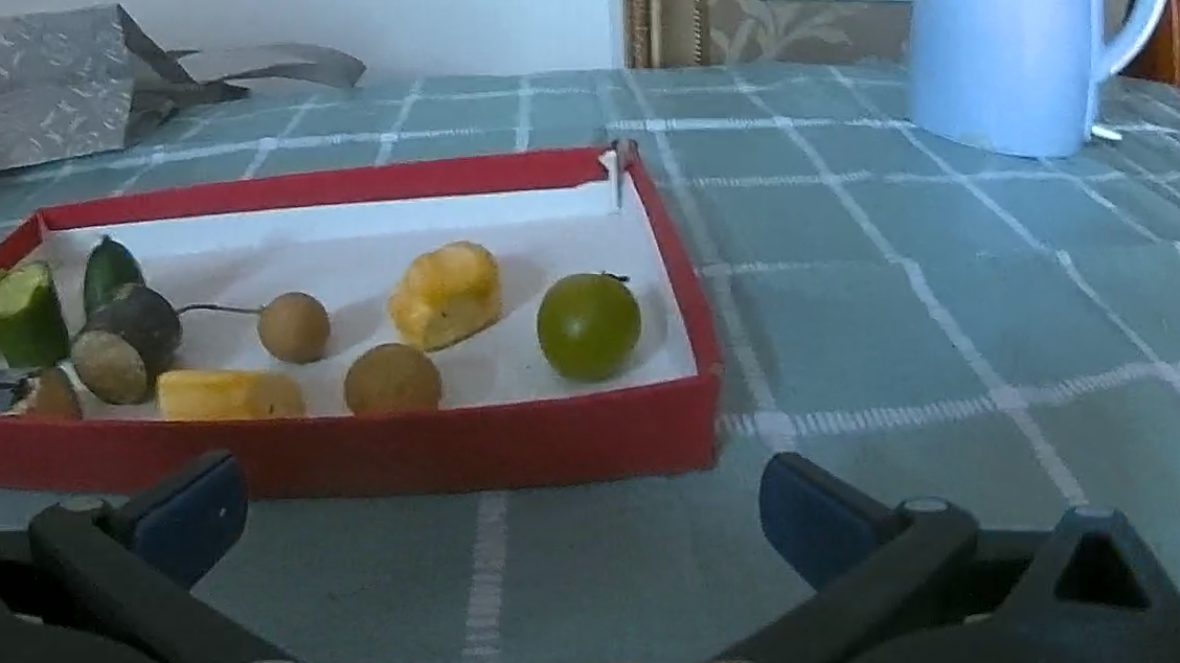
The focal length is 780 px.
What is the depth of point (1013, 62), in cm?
43.0
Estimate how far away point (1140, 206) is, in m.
0.362
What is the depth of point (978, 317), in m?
0.281
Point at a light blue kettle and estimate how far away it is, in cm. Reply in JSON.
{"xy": [1011, 55], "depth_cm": 43.0}
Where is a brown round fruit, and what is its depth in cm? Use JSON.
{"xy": [389, 376], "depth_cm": 24.2}
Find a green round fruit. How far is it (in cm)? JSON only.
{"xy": [587, 315], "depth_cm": 25.4}
